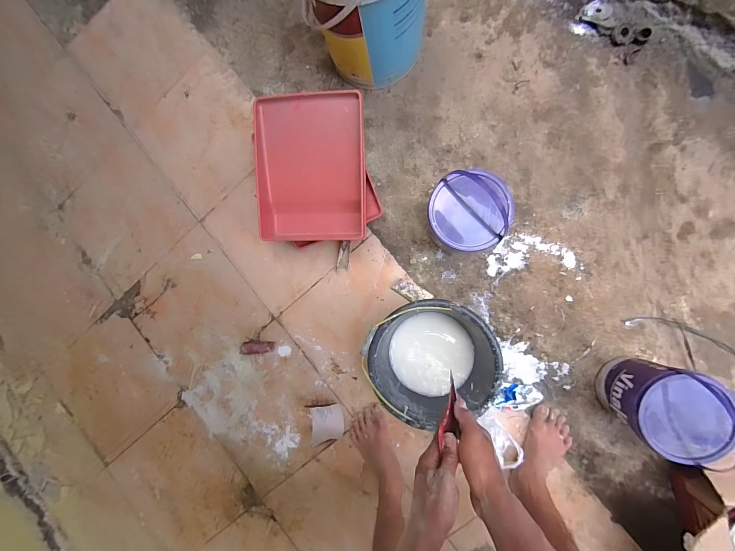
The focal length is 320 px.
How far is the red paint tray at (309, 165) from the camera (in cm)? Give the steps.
Edge pixels: (309, 92), (309, 241)
True size ≈ 39.4 cm
Size in pixels = 241 - 92 = 149 px
Depth = focal length · true size / size in pixels = 320 · 39.4 / 149 = 84.6 cm
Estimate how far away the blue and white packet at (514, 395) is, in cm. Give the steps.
Edge pixels: (495, 396), (543, 397)
True size ≈ 12.8 cm
Size in pixels = √((543 - 495)² + (397 - 396)²) = 48 px
Depth = focal length · true size / size in pixels = 320 · 12.8 / 48 = 85.3 cm
